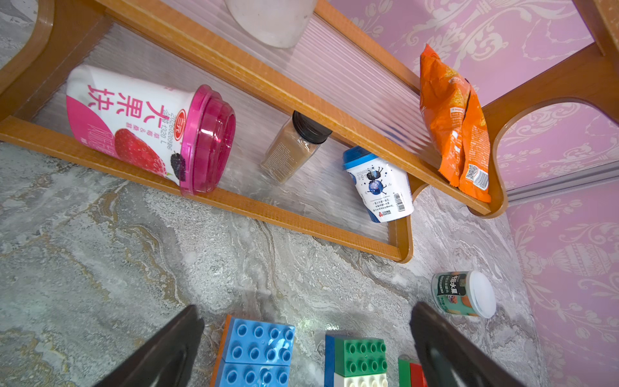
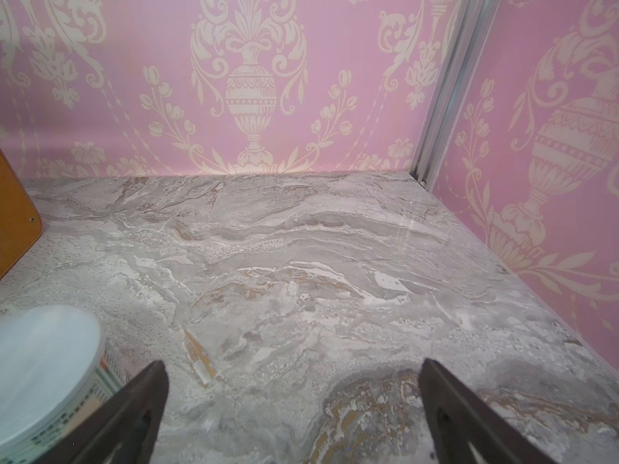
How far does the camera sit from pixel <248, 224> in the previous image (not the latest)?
274 mm.
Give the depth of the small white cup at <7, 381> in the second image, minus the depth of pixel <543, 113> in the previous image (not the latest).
-375 mm.
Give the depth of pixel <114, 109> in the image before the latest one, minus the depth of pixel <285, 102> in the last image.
-252 mm.
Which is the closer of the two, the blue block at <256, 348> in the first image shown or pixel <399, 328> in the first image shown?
The blue block at <256, 348> in the first image shown.
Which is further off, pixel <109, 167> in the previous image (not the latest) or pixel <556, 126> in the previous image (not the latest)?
Pixel <556, 126> in the previous image (not the latest).
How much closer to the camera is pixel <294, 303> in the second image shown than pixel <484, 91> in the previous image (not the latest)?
216 mm.
